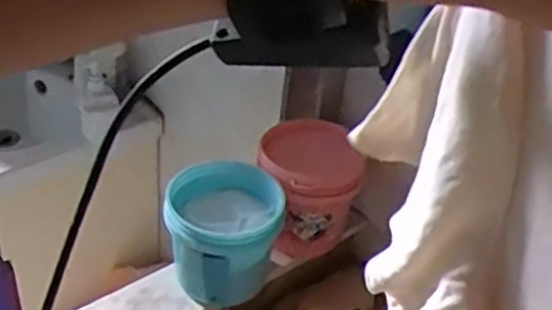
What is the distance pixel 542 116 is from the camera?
25.2 cm

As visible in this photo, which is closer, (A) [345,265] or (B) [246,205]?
(B) [246,205]

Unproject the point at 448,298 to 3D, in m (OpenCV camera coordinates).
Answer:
(0.080, 0.066, 0.305)

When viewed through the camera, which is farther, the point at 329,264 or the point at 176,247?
the point at 329,264

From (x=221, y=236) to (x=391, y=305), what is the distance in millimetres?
325

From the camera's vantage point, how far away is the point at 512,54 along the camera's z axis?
0.808ft

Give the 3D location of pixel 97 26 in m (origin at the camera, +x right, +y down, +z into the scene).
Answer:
(-0.059, -0.042, 0.218)

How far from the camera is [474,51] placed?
0.260 metres

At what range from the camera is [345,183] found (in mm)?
728

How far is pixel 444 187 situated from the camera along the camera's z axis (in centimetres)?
28.9

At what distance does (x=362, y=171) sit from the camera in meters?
0.729

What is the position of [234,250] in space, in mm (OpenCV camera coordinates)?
(-42, 98, 671)

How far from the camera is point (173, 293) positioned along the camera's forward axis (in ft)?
2.325

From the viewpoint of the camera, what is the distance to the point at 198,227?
2.185 feet

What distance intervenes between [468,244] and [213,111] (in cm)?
87.6

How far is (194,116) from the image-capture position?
1149 millimetres

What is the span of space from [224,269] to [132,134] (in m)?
0.529

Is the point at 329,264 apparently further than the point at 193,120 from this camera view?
No

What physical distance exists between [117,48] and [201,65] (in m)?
0.145

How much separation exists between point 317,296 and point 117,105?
524 millimetres

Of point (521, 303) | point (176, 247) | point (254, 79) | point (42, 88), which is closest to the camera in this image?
point (521, 303)

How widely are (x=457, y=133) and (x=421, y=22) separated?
54 millimetres

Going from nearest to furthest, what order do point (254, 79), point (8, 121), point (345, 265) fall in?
point (345, 265) → point (254, 79) → point (8, 121)
